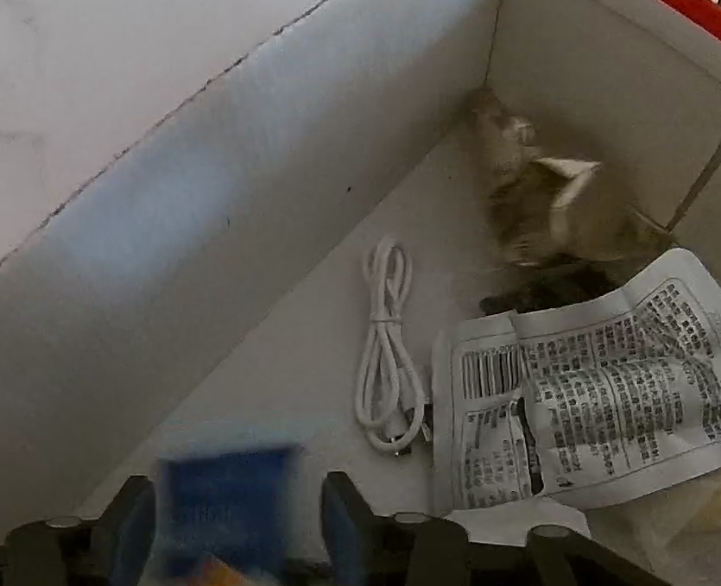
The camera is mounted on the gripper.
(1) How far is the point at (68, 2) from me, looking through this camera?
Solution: approximately 323 mm
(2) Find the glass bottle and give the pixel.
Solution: I'd need a view that shows the glass bottle, and this one doesn't.
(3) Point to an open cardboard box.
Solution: (209, 211)
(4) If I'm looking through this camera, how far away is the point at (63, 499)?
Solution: approximately 181 mm
